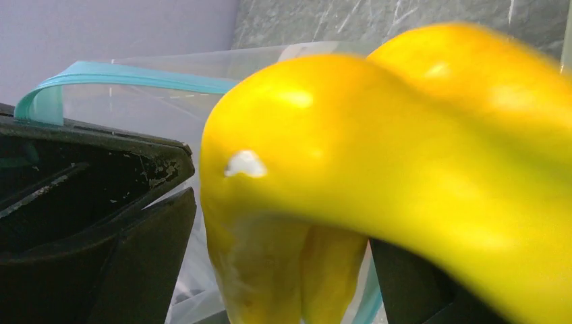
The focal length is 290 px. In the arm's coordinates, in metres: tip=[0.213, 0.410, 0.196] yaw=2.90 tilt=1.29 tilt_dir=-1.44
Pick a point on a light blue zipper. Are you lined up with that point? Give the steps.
Light blue zipper: pixel (40, 104)
Spot straight below the gripper: (279, 197)
Offset right in the image ≈ 0.002 m
Offset up in the image ≈ 0.022 m
Image right, in the arm's axes = (cos(yaw), sin(yaw)) = (cos(2.90), sin(2.90)) = (-0.971, 0.239)
Image up, in the arm's axes = (-sin(yaw), cos(yaw)) = (-0.239, -0.971)
Move = offset right * image right + offset up * image up = 0.002 * (-0.971, 0.239) + 0.022 * (-0.239, -0.971) = (-0.007, -0.021) m
New position = tip + move = (0.213, 0.410) + (-0.007, -0.021) = (0.206, 0.389) m
Distance to move = sqrt((-0.007)^2 + (-0.021)^2) = 0.022 m
Lined up (within 0.02 m)? 0.022 >= 0.02, so no
